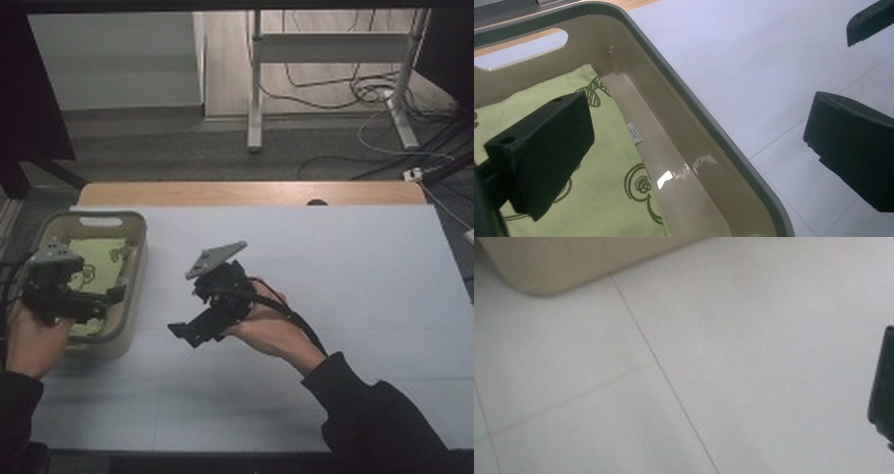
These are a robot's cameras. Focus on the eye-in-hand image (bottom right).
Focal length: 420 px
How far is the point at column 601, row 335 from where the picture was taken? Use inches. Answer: The point at column 601, row 335 sits 8.9 inches from the camera.
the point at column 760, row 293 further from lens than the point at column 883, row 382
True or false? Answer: True
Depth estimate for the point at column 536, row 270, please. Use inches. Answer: From the lens, the point at column 536, row 270 is about 8.1 inches away.
